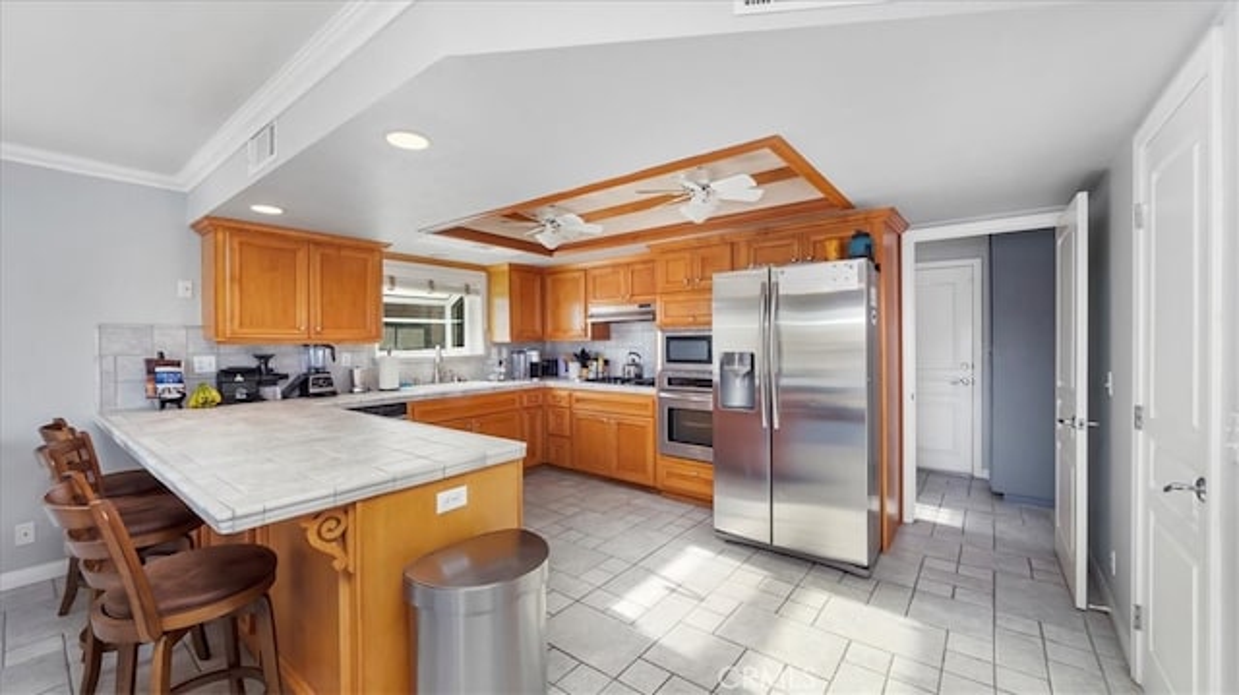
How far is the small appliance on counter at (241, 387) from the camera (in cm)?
345.1
